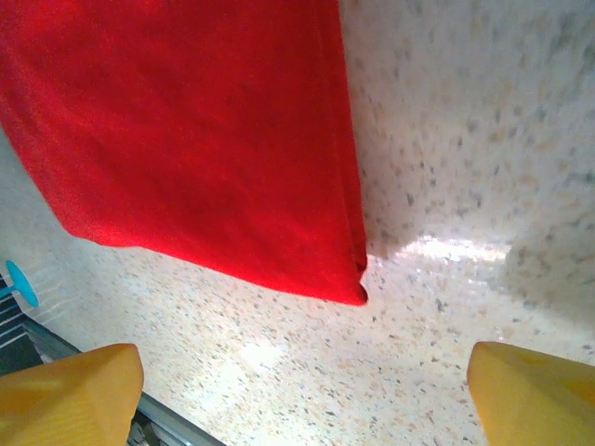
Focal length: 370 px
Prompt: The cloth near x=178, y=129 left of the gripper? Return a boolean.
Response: True

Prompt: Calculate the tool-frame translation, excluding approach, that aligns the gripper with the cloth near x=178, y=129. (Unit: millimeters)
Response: left: 44, up: 46

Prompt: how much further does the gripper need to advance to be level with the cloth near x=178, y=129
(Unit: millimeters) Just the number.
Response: 61

